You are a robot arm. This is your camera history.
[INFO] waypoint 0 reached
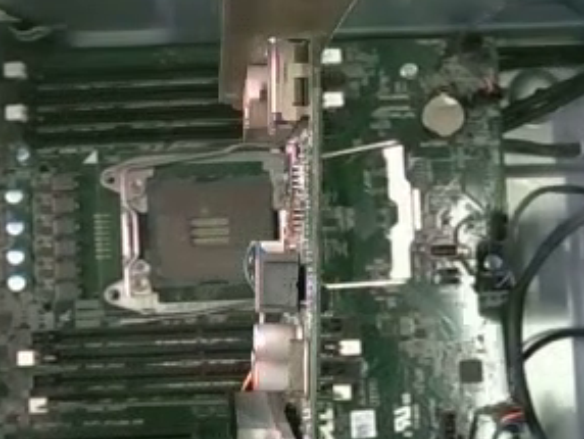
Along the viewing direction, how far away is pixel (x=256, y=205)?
The depth is 38.6 cm.

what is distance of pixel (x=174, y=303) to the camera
It's about 37.8 cm away.

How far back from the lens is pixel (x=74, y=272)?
That's 37.4 cm.

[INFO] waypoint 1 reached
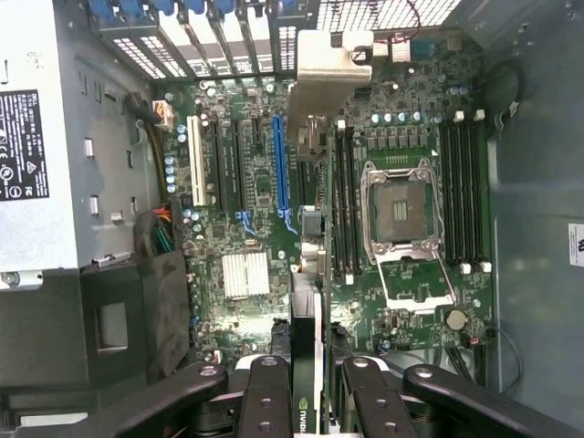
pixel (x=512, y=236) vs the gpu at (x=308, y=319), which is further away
Pixel (x=512, y=236) is further away.

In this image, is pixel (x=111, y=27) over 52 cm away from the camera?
no

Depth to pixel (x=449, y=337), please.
36.7 cm from the camera.

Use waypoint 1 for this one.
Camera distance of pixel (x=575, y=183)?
It's about 24.6 cm away.

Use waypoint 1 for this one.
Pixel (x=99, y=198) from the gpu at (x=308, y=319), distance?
Somewhere around 18.7 cm.

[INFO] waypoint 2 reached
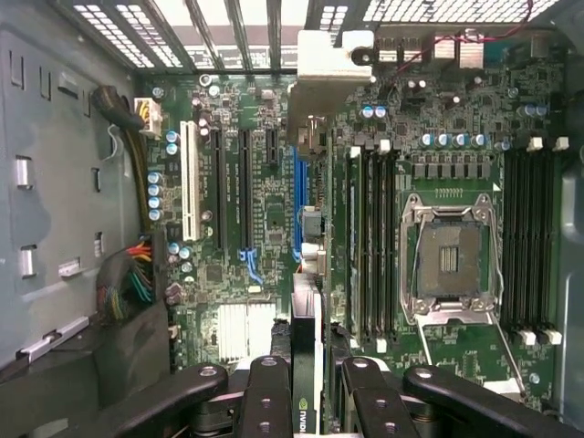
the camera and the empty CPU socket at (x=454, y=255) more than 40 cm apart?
no

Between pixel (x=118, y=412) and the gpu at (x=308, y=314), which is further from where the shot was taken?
I'd go with the gpu at (x=308, y=314).

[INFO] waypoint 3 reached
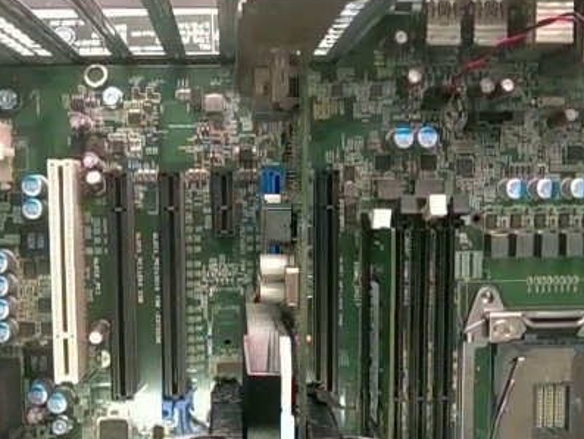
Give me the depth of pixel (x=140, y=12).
I'd estimate 16.3 cm.

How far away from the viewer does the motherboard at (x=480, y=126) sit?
Close to 24.0 cm.

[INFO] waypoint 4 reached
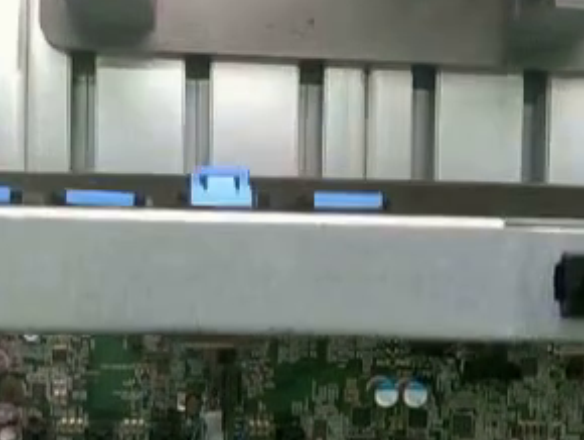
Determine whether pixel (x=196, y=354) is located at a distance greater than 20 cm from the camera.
yes

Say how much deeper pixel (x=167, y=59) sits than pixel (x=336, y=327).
16.7 cm more distance.

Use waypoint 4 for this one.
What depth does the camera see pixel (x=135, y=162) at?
27.3 cm or so.

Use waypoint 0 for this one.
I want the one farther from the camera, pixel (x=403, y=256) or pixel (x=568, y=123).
Pixel (x=568, y=123) sits farther back.

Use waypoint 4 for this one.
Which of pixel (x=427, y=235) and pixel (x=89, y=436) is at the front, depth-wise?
Pretty sure it's pixel (x=427, y=235).

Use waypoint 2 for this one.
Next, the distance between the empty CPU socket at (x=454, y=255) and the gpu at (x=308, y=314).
roughly 18.8 cm

